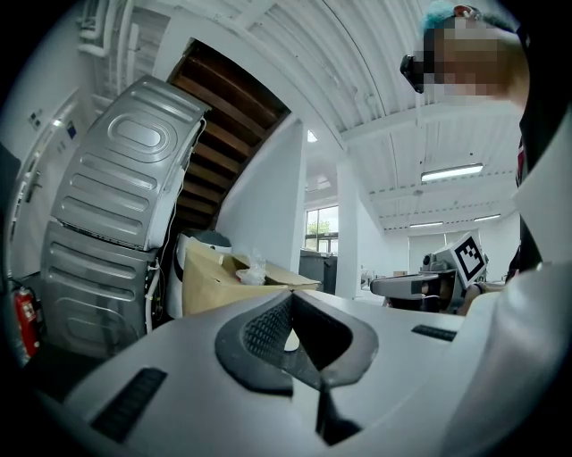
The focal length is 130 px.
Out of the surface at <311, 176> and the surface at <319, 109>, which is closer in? The surface at <319, 109>.
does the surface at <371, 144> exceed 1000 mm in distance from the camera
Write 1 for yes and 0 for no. 1
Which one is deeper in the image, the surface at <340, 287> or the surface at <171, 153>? The surface at <340, 287>.
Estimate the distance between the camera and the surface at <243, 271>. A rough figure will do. 563 mm.
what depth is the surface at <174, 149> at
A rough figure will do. 476 mm.
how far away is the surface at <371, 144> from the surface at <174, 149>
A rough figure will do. 2316 mm.
